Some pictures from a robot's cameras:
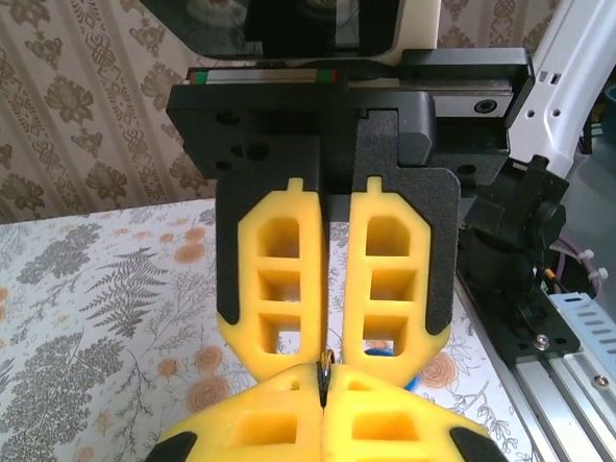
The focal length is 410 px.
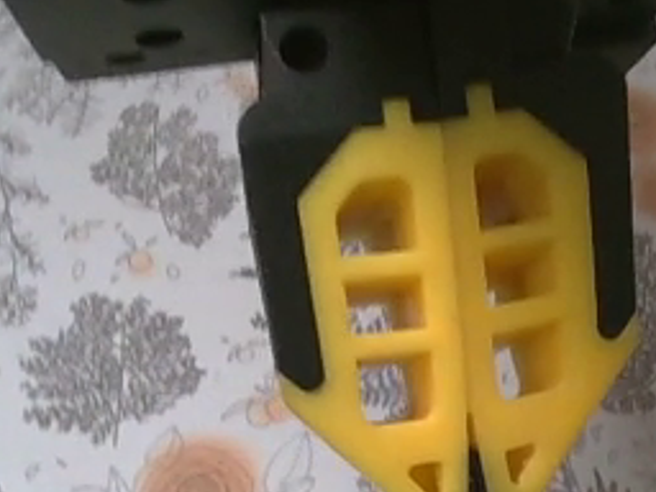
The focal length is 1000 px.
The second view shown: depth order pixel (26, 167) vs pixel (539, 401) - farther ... pixel (26, 167)
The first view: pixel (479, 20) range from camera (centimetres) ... 56.4
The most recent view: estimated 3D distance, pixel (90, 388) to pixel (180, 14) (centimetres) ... 24.9
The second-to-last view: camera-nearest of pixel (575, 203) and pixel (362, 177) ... pixel (362, 177)
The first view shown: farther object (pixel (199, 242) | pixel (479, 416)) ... pixel (199, 242)
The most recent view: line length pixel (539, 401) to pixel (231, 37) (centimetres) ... 6.7
